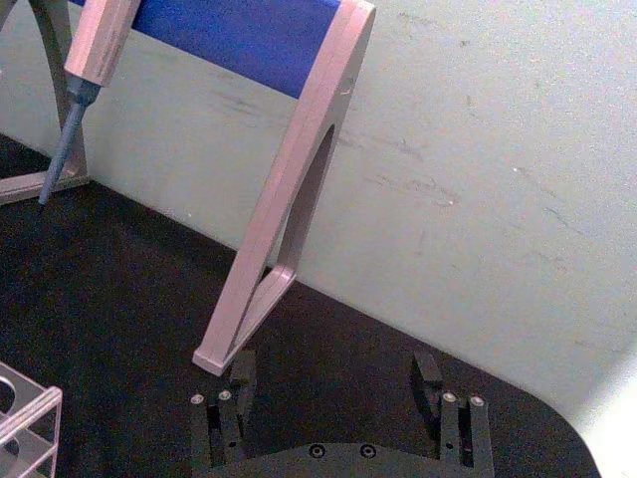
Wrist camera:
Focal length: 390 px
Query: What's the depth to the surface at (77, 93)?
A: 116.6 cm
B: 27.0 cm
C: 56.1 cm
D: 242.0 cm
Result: B
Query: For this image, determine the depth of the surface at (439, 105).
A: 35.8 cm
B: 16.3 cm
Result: A
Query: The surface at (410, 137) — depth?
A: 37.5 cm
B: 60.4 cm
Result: A
